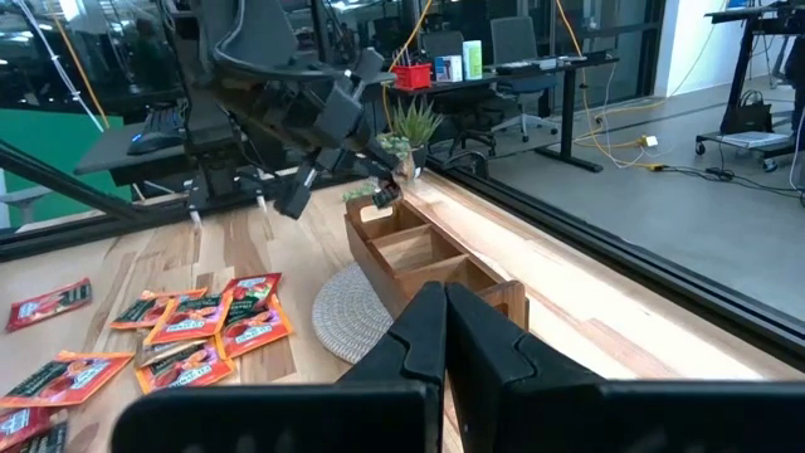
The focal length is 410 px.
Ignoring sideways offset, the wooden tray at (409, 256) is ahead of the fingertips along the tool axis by 28 cm.
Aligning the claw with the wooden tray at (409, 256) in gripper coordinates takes 1 cm left and 12 cm down.
